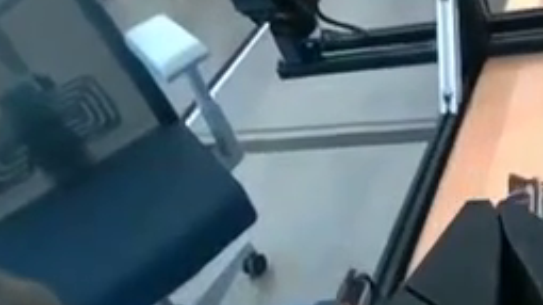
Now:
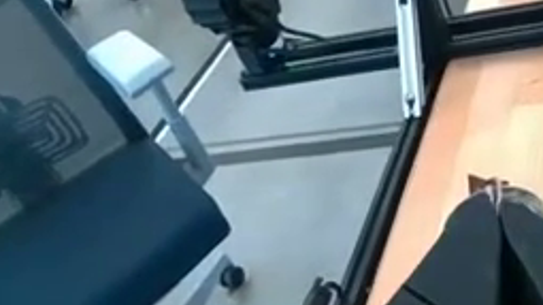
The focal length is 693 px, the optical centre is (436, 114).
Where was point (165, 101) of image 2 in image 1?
[198, 86]
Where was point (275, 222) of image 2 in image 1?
[299, 212]
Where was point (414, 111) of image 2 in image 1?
[450, 108]
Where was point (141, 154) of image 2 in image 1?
[172, 138]
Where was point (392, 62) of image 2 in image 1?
[431, 58]
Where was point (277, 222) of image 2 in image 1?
[301, 212]
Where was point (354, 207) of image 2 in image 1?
[378, 201]
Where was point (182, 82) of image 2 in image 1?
[213, 69]
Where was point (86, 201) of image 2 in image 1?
[117, 182]
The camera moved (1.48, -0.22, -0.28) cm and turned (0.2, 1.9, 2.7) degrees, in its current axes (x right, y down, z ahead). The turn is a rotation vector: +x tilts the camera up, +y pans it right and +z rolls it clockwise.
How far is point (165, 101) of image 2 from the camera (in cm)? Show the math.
In image 1: (198, 86)
Lens distortion: small
With the camera's turn undone = (198, 86) rotated by (-0.2, -1.9, -2.7) degrees = (171, 100)
Parallax in x = 171 − 165 = 6 px, too small to triangulate
Depth ≈ 135.1 cm
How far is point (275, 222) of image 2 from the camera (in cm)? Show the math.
In image 1: (299, 212)
Lens distortion: small
With the camera's turn undone = (299, 212) rotated by (-0.2, -1.9, -2.7) degrees = (280, 222)
Parallax in x = 280 − 275 = 5 px, too small to triangulate
Depth ≈ 205.6 cm
